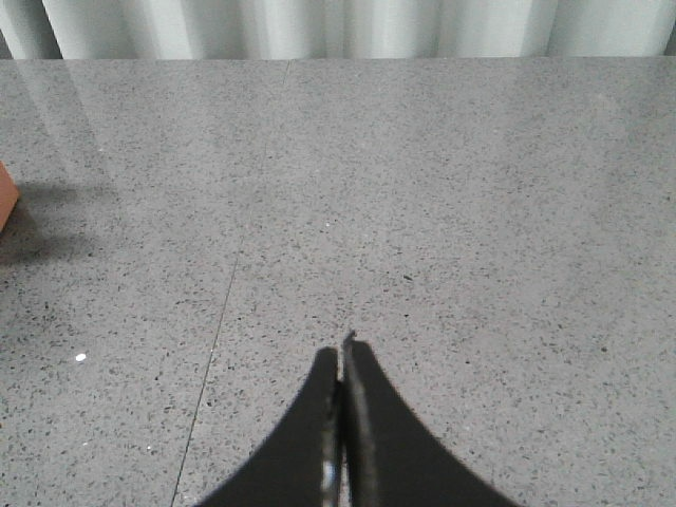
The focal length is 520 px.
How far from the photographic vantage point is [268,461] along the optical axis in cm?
7.1

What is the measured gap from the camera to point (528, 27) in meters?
0.60

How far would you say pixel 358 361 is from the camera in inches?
4.05

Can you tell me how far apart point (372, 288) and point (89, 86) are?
430 mm

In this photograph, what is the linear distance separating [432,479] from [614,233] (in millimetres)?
379

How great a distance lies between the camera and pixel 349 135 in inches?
19.65

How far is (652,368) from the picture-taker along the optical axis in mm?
305

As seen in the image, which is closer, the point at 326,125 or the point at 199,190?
the point at 199,190

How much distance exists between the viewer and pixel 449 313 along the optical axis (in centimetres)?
33.7

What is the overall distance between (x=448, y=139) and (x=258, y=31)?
0.29 metres

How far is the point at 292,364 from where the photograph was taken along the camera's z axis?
1.018 feet

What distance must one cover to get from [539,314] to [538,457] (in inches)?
3.80

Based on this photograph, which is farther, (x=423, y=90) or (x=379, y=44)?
(x=379, y=44)

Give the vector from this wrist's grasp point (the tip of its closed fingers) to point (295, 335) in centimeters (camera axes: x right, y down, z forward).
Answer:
(-2.8, 2.7, 20.9)

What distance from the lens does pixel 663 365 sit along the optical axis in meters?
0.31

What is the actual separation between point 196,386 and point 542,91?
0.46 metres

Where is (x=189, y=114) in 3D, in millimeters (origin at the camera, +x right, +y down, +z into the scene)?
(-148, -130, 534)

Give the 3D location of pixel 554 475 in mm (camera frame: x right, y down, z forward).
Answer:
(109, 117, 261)

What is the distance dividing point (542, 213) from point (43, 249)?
0.38 meters

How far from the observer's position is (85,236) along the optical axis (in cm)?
40.0

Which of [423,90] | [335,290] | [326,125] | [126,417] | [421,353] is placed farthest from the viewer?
[423,90]

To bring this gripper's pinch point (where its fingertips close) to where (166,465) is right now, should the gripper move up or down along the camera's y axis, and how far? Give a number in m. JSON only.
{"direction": "down", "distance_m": 0.083}

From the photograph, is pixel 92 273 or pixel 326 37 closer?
pixel 92 273

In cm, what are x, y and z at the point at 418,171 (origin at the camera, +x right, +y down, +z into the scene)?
(7.3, -6.1, 45.3)

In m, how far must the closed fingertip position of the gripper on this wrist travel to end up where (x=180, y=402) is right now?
0.21

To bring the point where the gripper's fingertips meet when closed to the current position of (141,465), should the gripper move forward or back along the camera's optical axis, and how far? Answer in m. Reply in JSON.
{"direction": "forward", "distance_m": 0.152}

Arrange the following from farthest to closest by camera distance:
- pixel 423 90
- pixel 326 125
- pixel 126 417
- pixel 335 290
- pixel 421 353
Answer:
pixel 423 90 > pixel 326 125 > pixel 335 290 > pixel 421 353 > pixel 126 417
